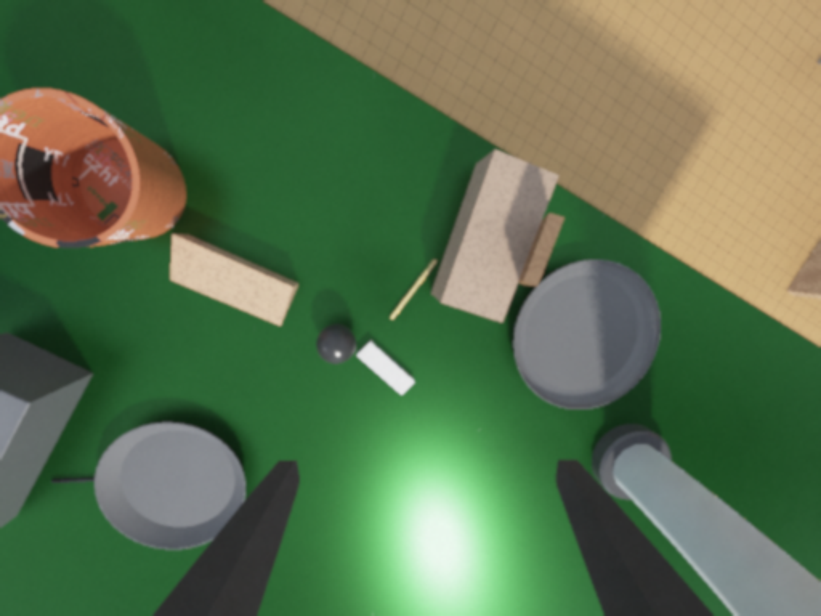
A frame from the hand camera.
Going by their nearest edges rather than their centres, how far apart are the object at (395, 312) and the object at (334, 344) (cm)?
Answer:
4.2
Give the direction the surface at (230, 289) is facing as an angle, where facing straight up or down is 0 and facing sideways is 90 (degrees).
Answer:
29
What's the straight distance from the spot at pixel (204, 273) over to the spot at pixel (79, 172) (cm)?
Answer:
13.6
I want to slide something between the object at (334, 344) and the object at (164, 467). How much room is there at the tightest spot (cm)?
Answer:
13.8
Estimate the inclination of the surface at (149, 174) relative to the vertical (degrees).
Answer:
5
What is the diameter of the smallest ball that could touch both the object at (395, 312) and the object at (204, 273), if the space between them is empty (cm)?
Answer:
9.9
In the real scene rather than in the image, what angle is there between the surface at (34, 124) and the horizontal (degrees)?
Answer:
85
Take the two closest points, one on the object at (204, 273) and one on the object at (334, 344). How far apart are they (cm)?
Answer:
4.1
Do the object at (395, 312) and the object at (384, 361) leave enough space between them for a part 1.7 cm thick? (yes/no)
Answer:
Yes.
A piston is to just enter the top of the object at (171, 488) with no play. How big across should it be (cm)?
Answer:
14.5
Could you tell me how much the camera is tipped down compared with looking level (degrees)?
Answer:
78
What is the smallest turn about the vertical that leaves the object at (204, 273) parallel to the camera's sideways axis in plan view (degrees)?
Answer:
26
